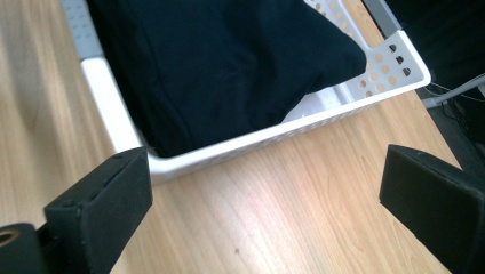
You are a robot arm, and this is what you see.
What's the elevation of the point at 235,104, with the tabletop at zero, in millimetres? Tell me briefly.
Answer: Relative to the tabletop, the height of the point at 235,104 is 46 millimeters.
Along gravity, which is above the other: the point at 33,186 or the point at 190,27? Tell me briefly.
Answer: Of the point at 33,186 and the point at 190,27, the point at 190,27 is higher.
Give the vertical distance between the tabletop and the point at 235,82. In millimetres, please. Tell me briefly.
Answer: Relative to the tabletop, the height of the point at 235,82 is 43 millimeters.
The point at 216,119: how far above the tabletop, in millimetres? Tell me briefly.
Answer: Relative to the tabletop, the height of the point at 216,119 is 52 millimeters.
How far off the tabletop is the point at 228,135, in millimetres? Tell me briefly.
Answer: Measured up from the tabletop, the point at 228,135 is at 50 millimeters.
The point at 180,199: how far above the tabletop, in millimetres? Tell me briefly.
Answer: The point at 180,199 is 0 millimeters above the tabletop.
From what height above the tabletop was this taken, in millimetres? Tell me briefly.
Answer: The camera is 201 millimeters above the tabletop.
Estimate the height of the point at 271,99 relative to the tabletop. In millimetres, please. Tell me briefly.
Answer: Relative to the tabletop, the height of the point at 271,99 is 52 millimeters.
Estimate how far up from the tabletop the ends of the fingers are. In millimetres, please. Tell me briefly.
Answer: The tool tip's height over the tabletop is 106 millimeters.
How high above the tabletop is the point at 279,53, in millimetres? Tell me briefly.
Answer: The point at 279,53 is 62 millimeters above the tabletop.
